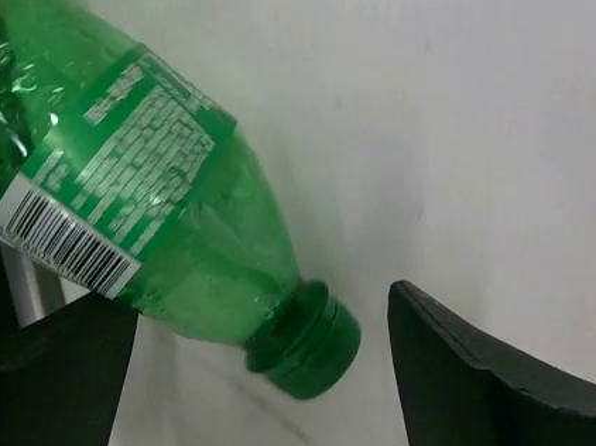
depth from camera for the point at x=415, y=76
15.2 cm.
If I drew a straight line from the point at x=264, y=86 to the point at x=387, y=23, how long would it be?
3.8 cm.
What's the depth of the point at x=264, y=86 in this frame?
15.8 cm.
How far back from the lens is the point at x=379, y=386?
18.3 cm.
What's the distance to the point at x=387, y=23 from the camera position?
14.9 cm.
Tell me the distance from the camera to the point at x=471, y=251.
16.5 cm.
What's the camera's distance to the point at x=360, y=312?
17.6 cm.
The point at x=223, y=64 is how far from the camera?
15.7 cm.
